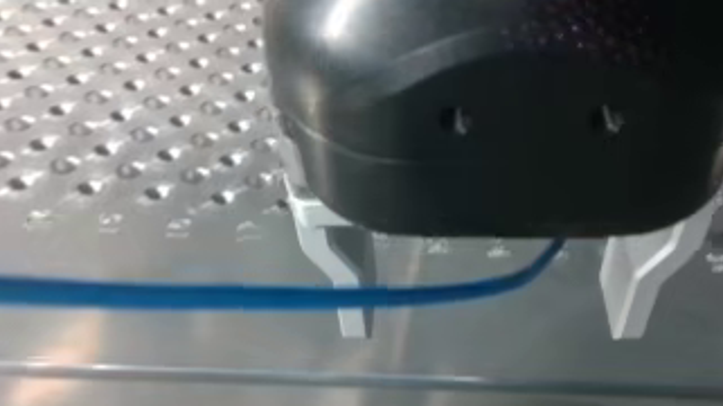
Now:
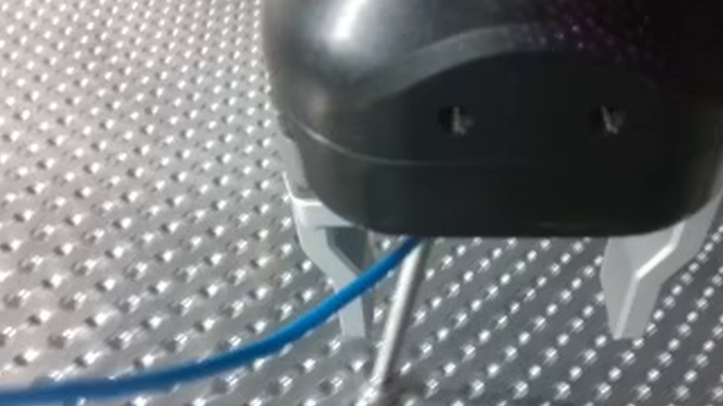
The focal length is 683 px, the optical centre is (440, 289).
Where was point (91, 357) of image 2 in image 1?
[111, 148]
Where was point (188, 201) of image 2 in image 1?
[227, 16]
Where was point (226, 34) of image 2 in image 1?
out of view
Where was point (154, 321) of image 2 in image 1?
[182, 120]
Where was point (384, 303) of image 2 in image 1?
hidden
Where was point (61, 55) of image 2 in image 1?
out of view
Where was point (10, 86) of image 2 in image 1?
out of view
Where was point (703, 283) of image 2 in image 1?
out of view
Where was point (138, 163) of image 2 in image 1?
out of view
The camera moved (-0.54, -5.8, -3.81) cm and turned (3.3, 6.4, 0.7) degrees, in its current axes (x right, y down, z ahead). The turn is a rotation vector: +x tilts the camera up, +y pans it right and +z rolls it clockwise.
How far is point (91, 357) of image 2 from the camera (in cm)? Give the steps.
Match in image 1: (111, 148)
Lens distortion: small
With the camera's turn undone = (111, 148) rotated by (-3.3, -6.4, -0.7) degrees = (14, 186)
Shift in y = 186 − 357 = -171 px
Pixels from centre = 186 − 289 = -103 px
Depth = (focal length × move down − pixels from centre × move ahead) / shift = (683 × (-5.8) − (-103) × (-3.81)) / (-171) = (-3961.4 − 392.43) / (-171) = -4353.83 / (-171) = 25.5 cm
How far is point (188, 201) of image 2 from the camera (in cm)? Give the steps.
Match in image 1: (227, 16)
Lens distortion: small
With the camera's turn undone = (227, 16) rotated by (-3.3, -6.4, -0.7) degrees = (142, 53)
Shift in y = 53 − 201 = -148 px
Pixels from centre = 53 − 289 = -236 px
Depth = (focal length × move down − pixels from centre × move ahead) / shift = (683 × (-5.8) − (-236) × (-3.81)) / (-148) = (-3961.4 − 899.16) / (-148) = -4860.56 / (-148) = 32.8 cm
